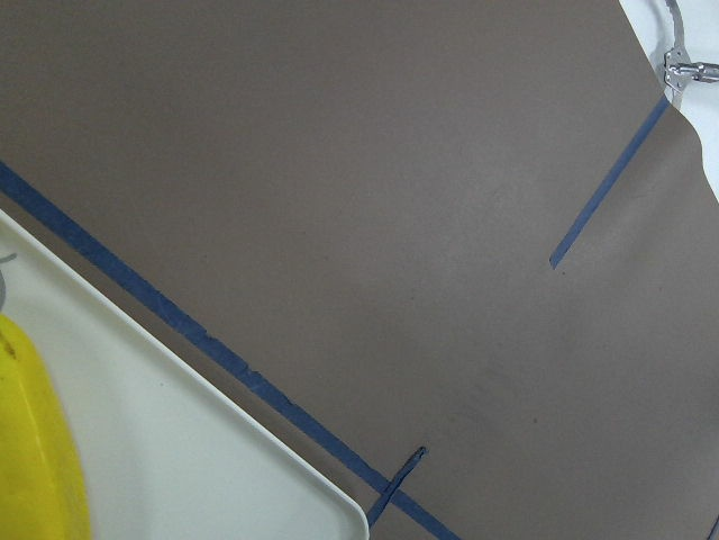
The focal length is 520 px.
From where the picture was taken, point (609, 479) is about 46.2 cm away.
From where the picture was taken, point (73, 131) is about 24.6 cm away.
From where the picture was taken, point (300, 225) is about 30.4 cm away.
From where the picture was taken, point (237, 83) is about 28.0 cm away.
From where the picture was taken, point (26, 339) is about 23.1 cm away.
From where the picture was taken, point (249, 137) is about 28.6 cm away.
